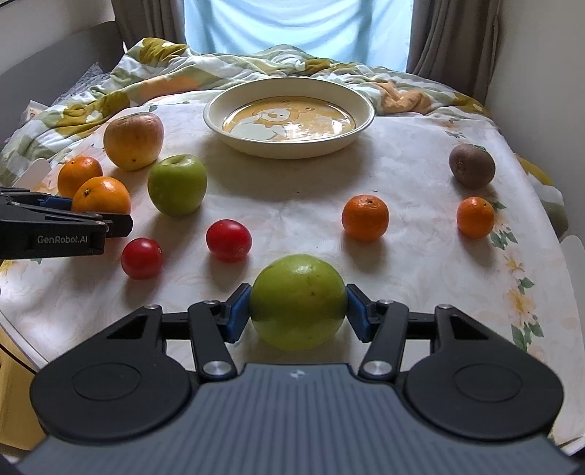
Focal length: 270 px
Q1. I'd like to know which is nearer the camera: the green apple at (x=298, y=301) or pixel (x=467, y=138).
A1. The closer one is the green apple at (x=298, y=301).

Q2. Does the kiwi at (x=471, y=166) or the table at (x=402, y=153) sit farther from the camera?
A2. Looks like the table.

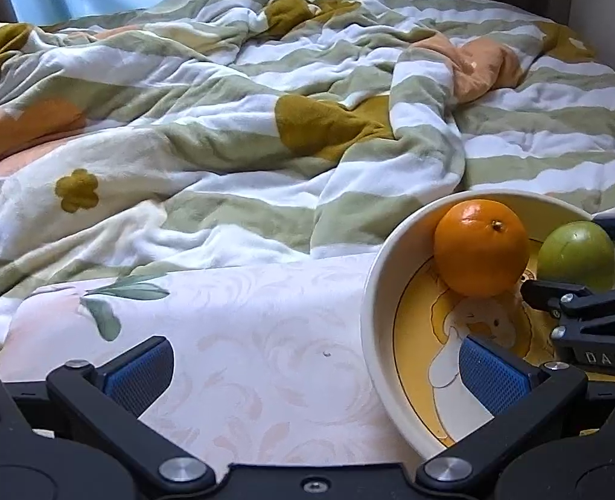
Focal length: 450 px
Q3. I'd like to know which is nearer the camera: the bowl at (x=379, y=299) or the rumpled striped floral quilt at (x=195, y=118).
A3. The closer one is the bowl.

Q4. Does pixel (x=152, y=86) or the pale patterned sheet at (x=255, y=348) sit farther from the camera?
A4. Looks like pixel (x=152, y=86).

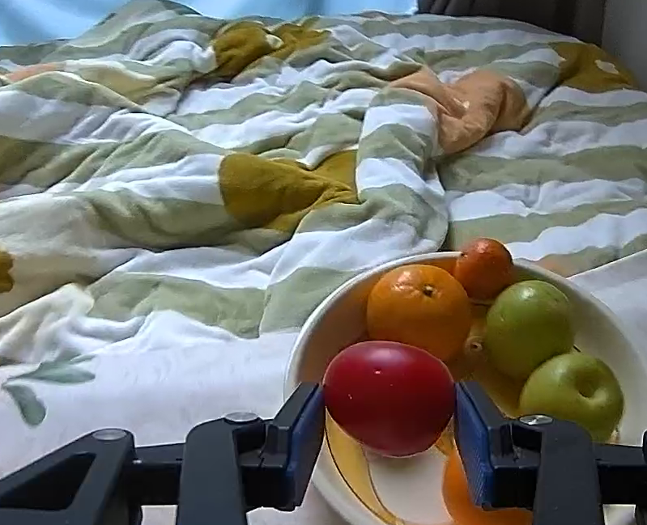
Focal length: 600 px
Q5. I'd like to know which is nearer the camera: the bowl at (x=308, y=341) or pixel (x=587, y=33).
A5. The closer one is the bowl at (x=308, y=341).

Q6. Does the red tomato-like fruit at (x=389, y=397) or pixel (x=479, y=303) sit farther from the camera?
A6. Looks like pixel (x=479, y=303).

